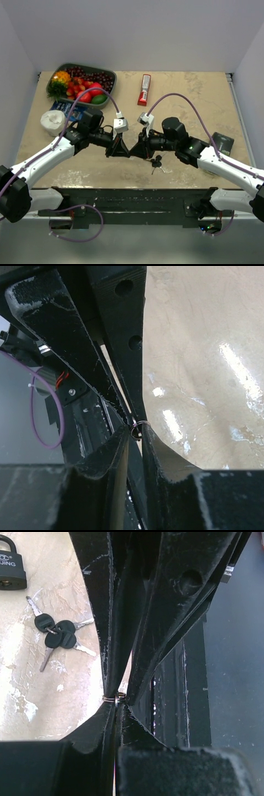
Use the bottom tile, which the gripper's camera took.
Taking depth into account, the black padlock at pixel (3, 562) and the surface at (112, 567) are 29.0 cm apart.
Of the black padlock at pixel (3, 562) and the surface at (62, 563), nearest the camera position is the black padlock at pixel (3, 562).
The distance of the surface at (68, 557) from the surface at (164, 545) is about 35.7 cm.
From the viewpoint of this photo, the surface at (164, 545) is 6.8 cm away.
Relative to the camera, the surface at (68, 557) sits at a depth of 37.0 cm.
